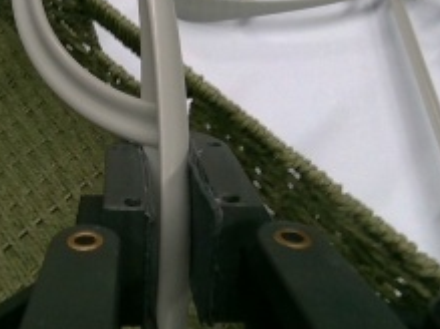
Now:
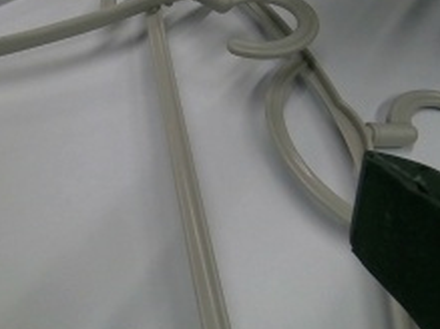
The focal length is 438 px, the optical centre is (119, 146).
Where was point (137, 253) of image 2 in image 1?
[393, 146]
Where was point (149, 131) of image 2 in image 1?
[391, 73]
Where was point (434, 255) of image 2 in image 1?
on the gripper
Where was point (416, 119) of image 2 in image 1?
out of view
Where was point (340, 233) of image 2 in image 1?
out of view
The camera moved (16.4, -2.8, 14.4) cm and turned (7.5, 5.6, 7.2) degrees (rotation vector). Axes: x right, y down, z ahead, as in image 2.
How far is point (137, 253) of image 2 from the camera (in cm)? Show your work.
Match in image 1: (393, 146)
Lens distortion: small
Without the rotation = (393, 146) rotated by (-7.5, -5.6, -7.2) degrees = (339, 172)
Parallax in x = 339 - 137 = 202 px
Pixels from centre = 339 - 119 = 220 px
Depth = (focal length × move right - pixels from centre × move ahead) / parallax = (438 × 16.4 - 220 × 14.4) / 202 = (7183.2 - 3168) / 202 = 4015.2 / 202 = 19.9 cm
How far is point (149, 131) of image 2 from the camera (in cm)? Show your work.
Match in image 1: (391, 73)
Lens distortion: small
Without the rotation = (391, 73) rotated by (-7.5, -5.6, -7.2) degrees = (324, 105)
Parallax in x = 324 - 149 = 175 px
Pixels from centre = 324 - 119 = 205 px
Depth = (focal length × move right - pixels from centre × move ahead) / parallax = (438 × 16.4 - 205 × 14.4) / 175 = (7183.2 - 2952) / 175 = 4231.2 / 175 = 24.2 cm
